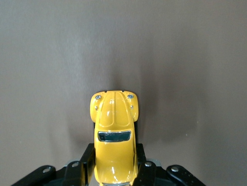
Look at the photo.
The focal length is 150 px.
Measured from the camera, the farther of the car at (114, 128) and point (28, 101) is point (28, 101).
From where the picture was taken, point (178, 78) is about 6 in away.
Going straight from the car at (114, 128) to point (178, 78) covers 3 in.
The range from the camera to point (209, 74) is 6 in.
Point (111, 61) sits 6 in from the camera.
Point (171, 102) sits 6 in from the camera.
